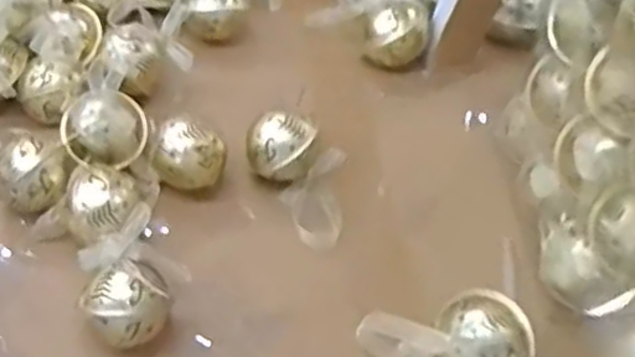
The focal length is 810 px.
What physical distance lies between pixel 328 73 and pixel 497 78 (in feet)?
0.46

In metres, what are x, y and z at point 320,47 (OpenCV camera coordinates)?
(0.001, -0.114, 0.709)

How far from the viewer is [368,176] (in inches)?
25.21

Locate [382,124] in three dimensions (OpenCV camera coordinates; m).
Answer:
(0.051, -0.044, 0.676)

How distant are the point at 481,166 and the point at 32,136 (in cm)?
34.6

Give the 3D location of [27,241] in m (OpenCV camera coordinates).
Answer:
(-0.208, 0.046, 0.561)

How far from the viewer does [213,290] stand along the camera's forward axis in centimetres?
55.1

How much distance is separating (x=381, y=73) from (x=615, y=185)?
23.8 centimetres

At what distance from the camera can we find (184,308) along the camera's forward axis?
536 millimetres

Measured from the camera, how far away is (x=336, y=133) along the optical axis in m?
0.66

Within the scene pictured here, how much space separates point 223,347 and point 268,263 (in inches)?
2.92

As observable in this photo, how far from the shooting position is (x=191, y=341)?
1.719ft

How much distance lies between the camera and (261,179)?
61.1 centimetres

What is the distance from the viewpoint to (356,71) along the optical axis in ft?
2.31

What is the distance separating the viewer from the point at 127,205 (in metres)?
0.53

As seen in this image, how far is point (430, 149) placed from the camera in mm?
668
